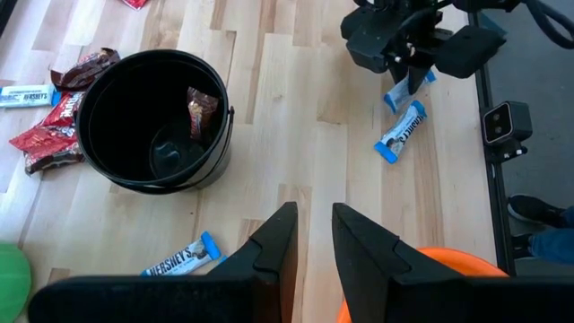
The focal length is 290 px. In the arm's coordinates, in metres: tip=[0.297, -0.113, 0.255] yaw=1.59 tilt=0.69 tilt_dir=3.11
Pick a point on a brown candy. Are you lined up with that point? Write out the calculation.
Brown candy: at (202, 102)
Where the gripper would land if it went straight down: (290, 250)
Gap right in the image ≈ -0.104 m
Gap up in the image ≈ 0.160 m
Image right, in the arm's axes = (cos(yaw), sin(yaw)) = (cos(1.59), sin(1.59)) = (-0.019, 1.000)
Image up, in the arm's axes = (-sin(yaw), cos(yaw)) = (-1.000, -0.019)
Move = gap right * image right + gap up * image up = -0.104 * (-0.019, 1.000) + 0.160 * (-1.000, -0.019) = (-0.158, -0.107) m
Target = tip + move = (0.297, -0.113) + (-0.158, -0.107) = (0.139, -0.220) m
Distance to move = sqrt((-0.158)^2 + (-0.107)^2) = 0.191 m
Lined up (within 0.02 m)? 0.191 >= 0.02, so no
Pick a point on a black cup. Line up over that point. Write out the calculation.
Black cup: at (153, 117)
Where the gripper would land if it went straight down: (290, 250)
Gap right in the image ≈ -0.180 m
Gap up in the image ≈ 0.166 m
Image right, in the arm's axes = (cos(yaw), sin(yaw)) = (cos(1.59), sin(1.59)) = (-0.019, 1.000)
Image up, in the arm's axes = (-sin(yaw), cos(yaw)) = (-1.000, -0.019)
Move = gap right * image right + gap up * image up = -0.180 * (-0.019, 1.000) + 0.166 * (-1.000, -0.019) = (-0.163, -0.183) m
Target = tip + move = (0.297, -0.113) + (-0.163, -0.183) = (0.134, -0.296) m
Distance to move = sqrt((-0.163)^2 + (-0.183)^2) = 0.245 m
Lined up to begin with (within 0.02 m)? 0.245 >= 0.02, so no
